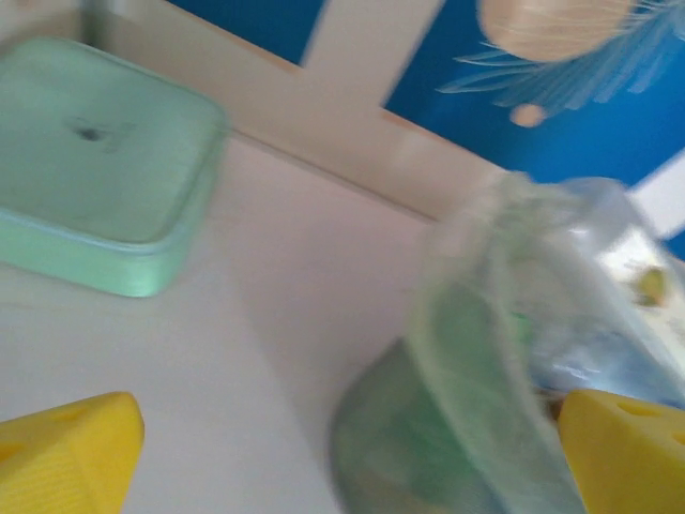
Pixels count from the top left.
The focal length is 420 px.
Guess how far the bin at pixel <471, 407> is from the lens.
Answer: The distance from the camera to the bin at pixel <471, 407> comes out to 229 millimetres.
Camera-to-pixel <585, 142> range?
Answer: The distance between the lens and pixel <585, 142> is 606 millimetres.
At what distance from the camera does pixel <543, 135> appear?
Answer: The range from the camera to pixel <543, 135> is 607 millimetres.
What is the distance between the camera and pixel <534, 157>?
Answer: The estimated depth of pixel <534, 157> from the camera is 637 millimetres.
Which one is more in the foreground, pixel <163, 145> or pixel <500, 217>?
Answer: The nearer to the camera, of pixel <163, 145> and pixel <500, 217>, is pixel <500, 217>.
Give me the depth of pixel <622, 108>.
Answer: Pixel <622, 108> has a depth from the camera of 562 millimetres.
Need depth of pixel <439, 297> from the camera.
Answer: The camera sees pixel <439, 297> at a depth of 236 millimetres.
